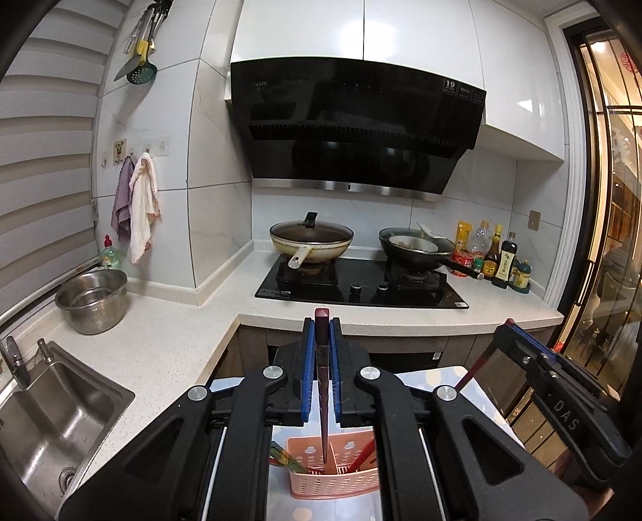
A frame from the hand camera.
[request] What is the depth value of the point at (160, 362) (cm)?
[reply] 44.6
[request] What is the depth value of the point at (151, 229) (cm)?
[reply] 62.9
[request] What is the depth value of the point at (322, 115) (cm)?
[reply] 73.1
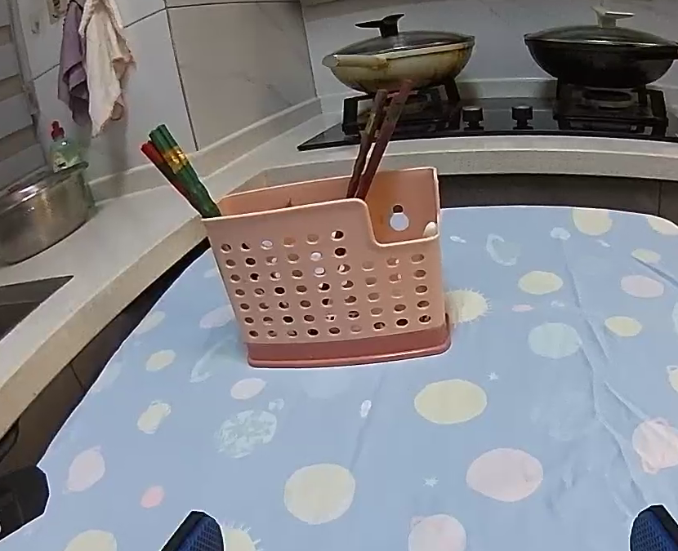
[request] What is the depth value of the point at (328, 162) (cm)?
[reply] 86.6
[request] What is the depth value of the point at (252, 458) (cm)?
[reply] 35.3
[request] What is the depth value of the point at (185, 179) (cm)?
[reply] 38.4
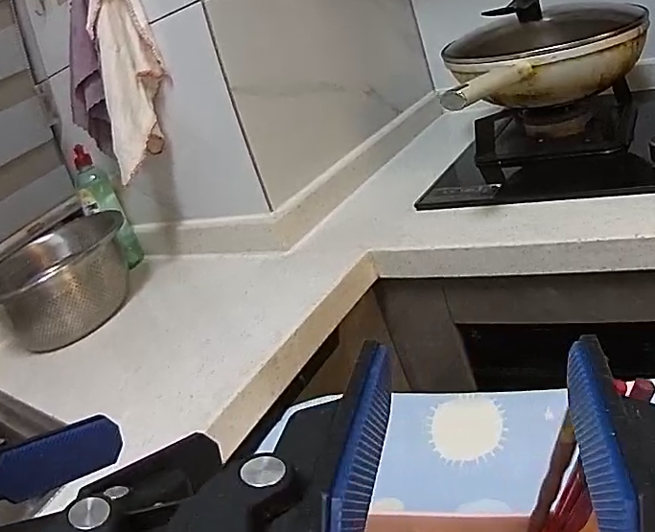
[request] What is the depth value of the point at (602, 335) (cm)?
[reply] 64.9
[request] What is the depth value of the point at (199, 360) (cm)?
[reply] 64.4
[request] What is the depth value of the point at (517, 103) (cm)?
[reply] 77.4
